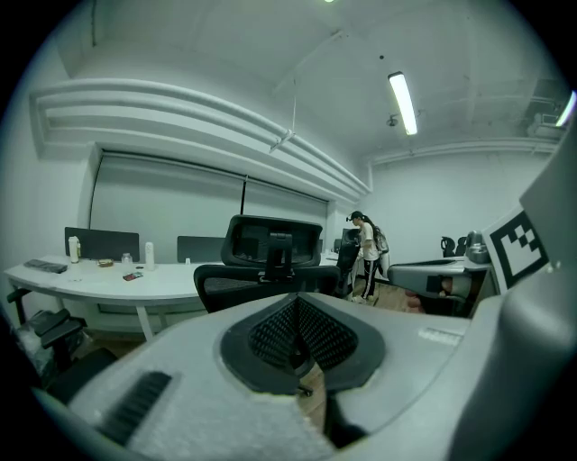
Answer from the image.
Input: Taking 1 m as the threshold, is the spot at (376, 283) beyond it from the camera? Answer yes or no.
Output: yes
Input: Based on this photo, what's the distance between the spot at (300, 171) and the spot at (376, 283)?
Output: 2.670 m
Input: Which is nearer to us in this shot, the spot at (270, 248) or the spot at (234, 163)?
Output: the spot at (270, 248)
Input: What's the camera's distance to the spot at (300, 171)?
Output: 1.801 m
Input: Is distance camera to the spot at (165, 239) smaller than 0.6 m? Answer yes or no.
Output: no
